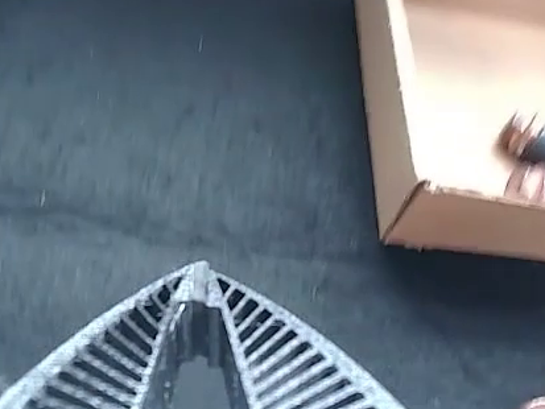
**How far away does the box at pixel x=385, y=78 sit from the point where this was shot in cm? Roughly is fine. Write numbers in words.**
Twenty-four centimetres.

**Estimate how far from the lens the point at x=173, y=356 is. [cm] Roughly is fine. Write numbers in words.**
Eleven centimetres.

**Is the separation between the point at x=339, y=48 and the camera under 16 centimetres? True or false?**
False.

**how far apart the point at x=407, y=0 and the box at pixel x=385, y=78
[cm] Roughly is fine. Write numbers in words.**
Eight centimetres.

**Could you estimate how far the point at x=231, y=1 is from the camera in cm? Roughly is fine. Write numbers in words.**
Twenty-nine centimetres.

**The point at x=450, y=348 is less than 32 centimetres from camera, true? True or false?**
True.

**what is distance of the point at x=140, y=271 to the camera
[cm] Roughly is fine. Write numbers in words.**
Twenty centimetres.

**Can you tell if the point at x=524, y=372 is closer to the camera than the point at x=407, y=0? True or false?**
True.

